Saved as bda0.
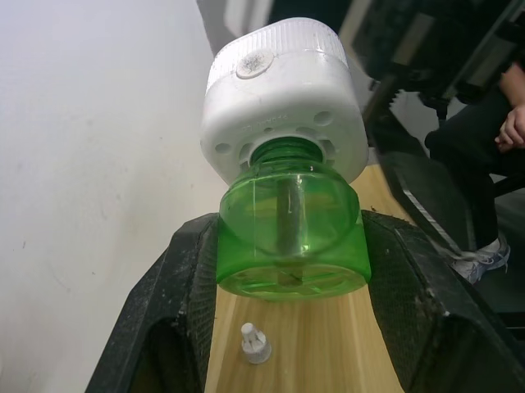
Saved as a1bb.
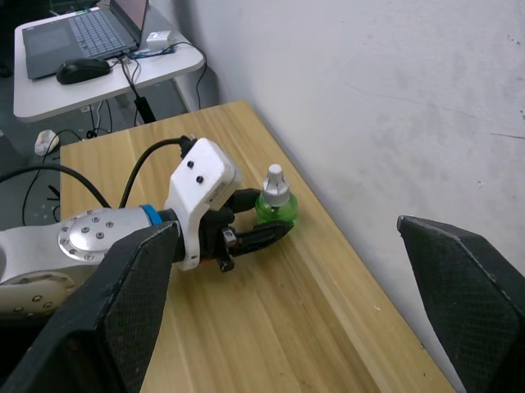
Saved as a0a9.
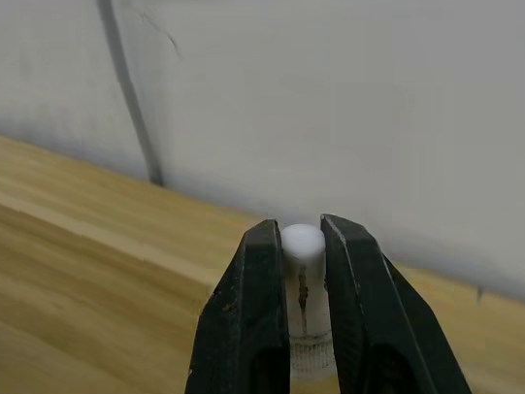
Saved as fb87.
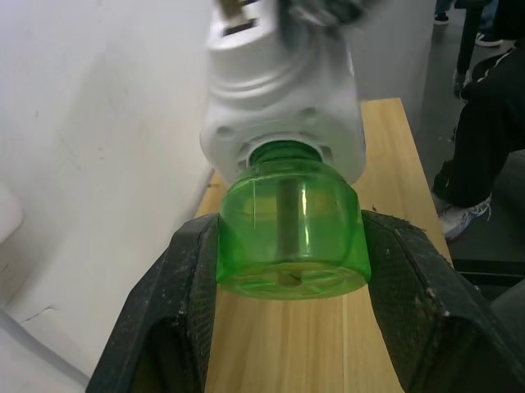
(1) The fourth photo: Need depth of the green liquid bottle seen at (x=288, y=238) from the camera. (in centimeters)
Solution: 8.3
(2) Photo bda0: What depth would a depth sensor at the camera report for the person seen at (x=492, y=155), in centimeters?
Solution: 87.2
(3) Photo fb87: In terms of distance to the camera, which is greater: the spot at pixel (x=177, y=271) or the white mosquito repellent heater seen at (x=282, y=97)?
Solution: white mosquito repellent heater seen at (x=282, y=97)
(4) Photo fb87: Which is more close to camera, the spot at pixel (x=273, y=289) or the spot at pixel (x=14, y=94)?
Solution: spot at pixel (x=273, y=289)
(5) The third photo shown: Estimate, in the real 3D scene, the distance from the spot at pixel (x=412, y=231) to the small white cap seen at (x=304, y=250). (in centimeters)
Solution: 13.3
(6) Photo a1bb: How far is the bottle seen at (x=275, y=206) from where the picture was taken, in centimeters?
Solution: 31.4
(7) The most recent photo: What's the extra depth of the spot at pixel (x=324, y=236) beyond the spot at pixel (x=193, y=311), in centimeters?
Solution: 2.1
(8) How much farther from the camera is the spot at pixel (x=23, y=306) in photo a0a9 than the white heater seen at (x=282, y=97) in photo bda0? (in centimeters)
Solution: 9.0
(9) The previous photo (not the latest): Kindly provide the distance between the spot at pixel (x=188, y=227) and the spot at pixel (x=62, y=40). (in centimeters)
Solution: 13.5
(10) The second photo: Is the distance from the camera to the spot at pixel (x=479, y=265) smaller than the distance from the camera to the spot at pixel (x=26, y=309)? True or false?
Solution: true
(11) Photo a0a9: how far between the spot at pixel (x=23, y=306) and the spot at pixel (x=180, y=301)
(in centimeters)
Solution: 7.3
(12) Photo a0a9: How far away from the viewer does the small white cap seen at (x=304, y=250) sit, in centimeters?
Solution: 9.2
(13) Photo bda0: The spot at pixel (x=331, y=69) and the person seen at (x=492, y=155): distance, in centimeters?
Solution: 99.1
